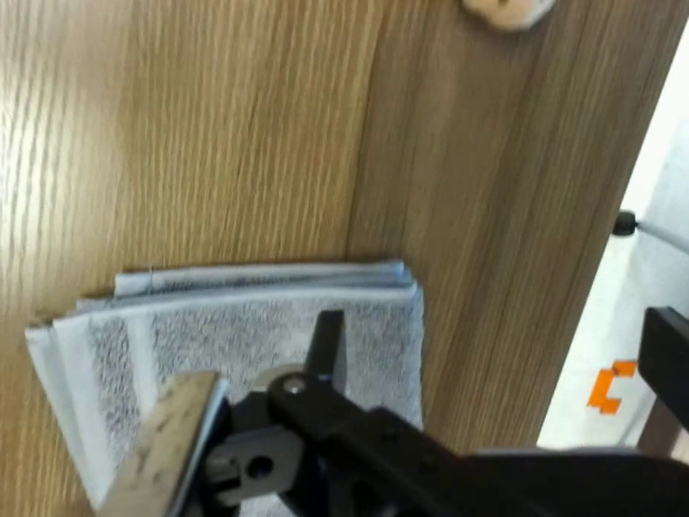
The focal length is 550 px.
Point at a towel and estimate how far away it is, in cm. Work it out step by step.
Location: (226, 327)
Edge pixels: (51, 404), (422, 312)
Size in the image = √((422 - 51)² + (404 - 312)²) = 382 px
Actual size ≈ 18.7 cm
Distance = focal length · actual size / size in the image = 550 · 18.7 / 382 = 26.9 cm
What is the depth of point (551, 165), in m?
0.295
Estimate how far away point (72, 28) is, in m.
0.217
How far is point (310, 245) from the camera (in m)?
0.276
